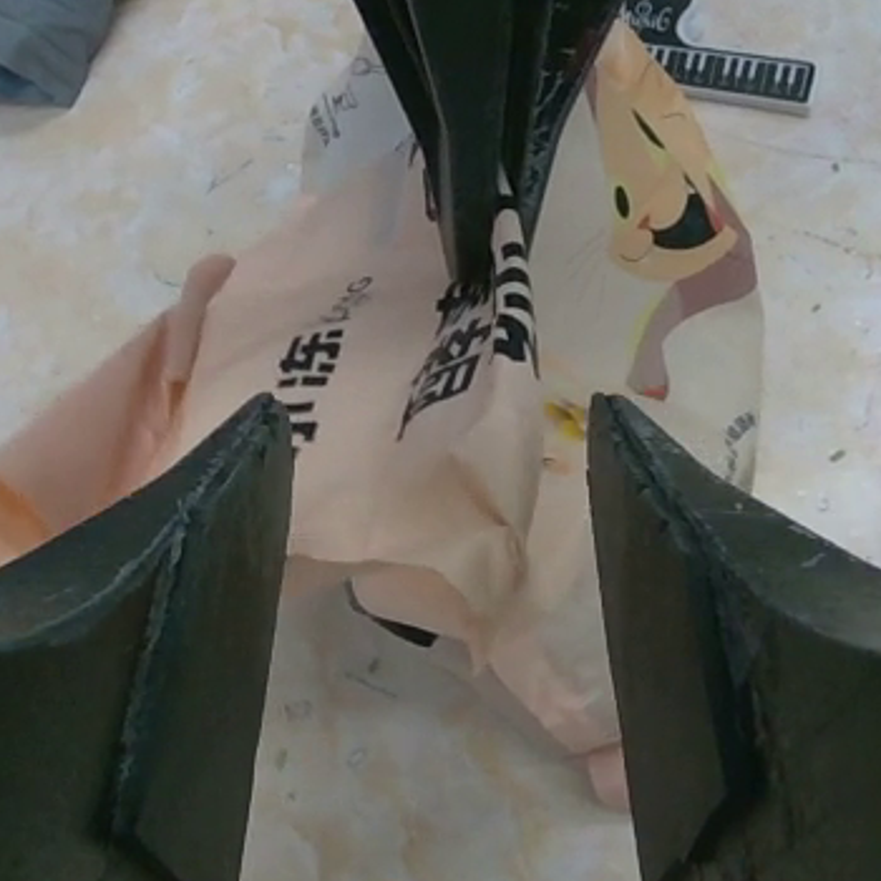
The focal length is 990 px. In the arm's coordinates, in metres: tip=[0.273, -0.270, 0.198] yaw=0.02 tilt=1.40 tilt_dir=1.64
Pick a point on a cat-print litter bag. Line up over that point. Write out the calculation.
Cat-print litter bag: pixel (436, 396)
Where the gripper would land: (453, 435)
Offset right in the image ≈ -0.006 m
Offset up in the image ≈ 0.012 m
Image right, in the arm's axes = (cos(yaw), sin(yaw)) = (cos(0.02), sin(0.02)) = (1.000, 0.020)
Image up, in the arm's axes = (-sin(yaw), cos(yaw)) = (-0.020, 1.000)
Move = offset right · image right + offset up · image up = -0.006 · (1.000, 0.020) + 0.012 · (-0.020, 1.000) = (-0.006, 0.012) m
Goal = tip + move = (0.273, -0.270) + (-0.006, 0.012) = (0.267, -0.258) m
Distance to move = √((-0.006)² + 0.012²) = 0.013 m
Lined up before moving (within 0.02 m)? 0.013 < 0.02, so yes
